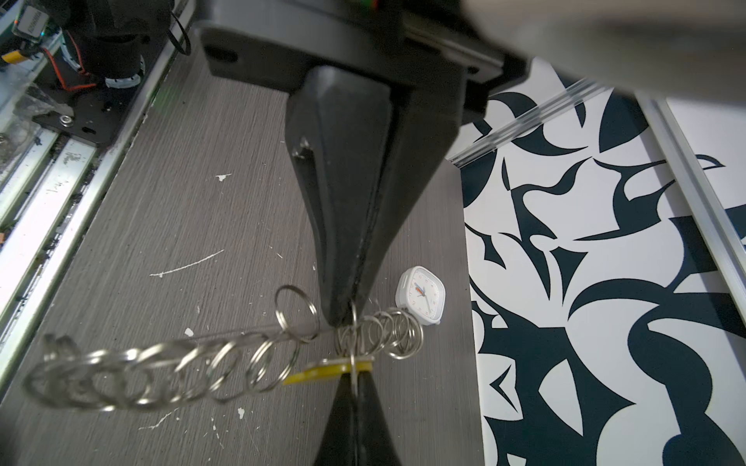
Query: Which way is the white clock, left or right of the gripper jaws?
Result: right
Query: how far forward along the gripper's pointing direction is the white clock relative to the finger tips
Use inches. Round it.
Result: about 14 inches
